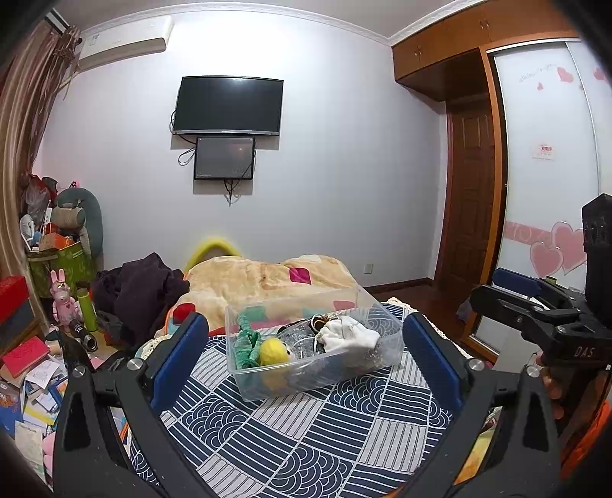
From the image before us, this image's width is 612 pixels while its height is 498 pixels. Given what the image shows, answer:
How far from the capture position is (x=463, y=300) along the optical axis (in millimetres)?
1899

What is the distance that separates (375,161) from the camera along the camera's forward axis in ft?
6.043

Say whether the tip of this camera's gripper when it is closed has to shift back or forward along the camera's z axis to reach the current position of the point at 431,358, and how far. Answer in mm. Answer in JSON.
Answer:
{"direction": "back", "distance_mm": 51}

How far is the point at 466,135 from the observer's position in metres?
1.730

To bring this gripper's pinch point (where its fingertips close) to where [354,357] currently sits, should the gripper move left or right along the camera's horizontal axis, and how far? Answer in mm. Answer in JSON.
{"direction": "right", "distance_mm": 66}

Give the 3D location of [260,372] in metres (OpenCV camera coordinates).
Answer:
(-0.056, 0.151, 0.254)

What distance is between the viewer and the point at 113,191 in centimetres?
121.4

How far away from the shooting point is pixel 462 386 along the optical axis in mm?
57

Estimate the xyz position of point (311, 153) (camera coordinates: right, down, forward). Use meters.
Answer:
(0.038, -0.702, 1.652)

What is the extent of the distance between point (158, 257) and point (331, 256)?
136.9 centimetres

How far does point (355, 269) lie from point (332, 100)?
1.449 meters

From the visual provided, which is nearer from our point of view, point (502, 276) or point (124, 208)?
point (502, 276)

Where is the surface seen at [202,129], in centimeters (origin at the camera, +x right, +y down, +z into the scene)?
(-67.7, -77.0, 129.3)

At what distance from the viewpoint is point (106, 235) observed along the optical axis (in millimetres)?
1258

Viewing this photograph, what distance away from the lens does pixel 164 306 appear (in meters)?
0.656

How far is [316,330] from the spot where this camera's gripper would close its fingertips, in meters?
0.246

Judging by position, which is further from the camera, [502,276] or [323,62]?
[323,62]

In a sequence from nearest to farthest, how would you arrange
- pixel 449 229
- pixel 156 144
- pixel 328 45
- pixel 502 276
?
pixel 502 276 → pixel 156 144 → pixel 328 45 → pixel 449 229

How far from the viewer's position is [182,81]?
1.137 m

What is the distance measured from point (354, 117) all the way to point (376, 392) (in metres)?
1.912

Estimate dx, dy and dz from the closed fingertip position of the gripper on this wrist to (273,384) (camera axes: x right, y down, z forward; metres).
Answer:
(-0.043, 0.143, 0.137)

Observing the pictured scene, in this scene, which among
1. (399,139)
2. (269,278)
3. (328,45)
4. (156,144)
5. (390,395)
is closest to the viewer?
(390,395)

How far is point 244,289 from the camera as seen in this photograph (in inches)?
31.93

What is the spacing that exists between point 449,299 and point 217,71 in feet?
9.341

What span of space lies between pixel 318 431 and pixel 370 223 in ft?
6.177

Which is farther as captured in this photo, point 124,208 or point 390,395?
point 124,208

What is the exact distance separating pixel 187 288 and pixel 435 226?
240.5cm
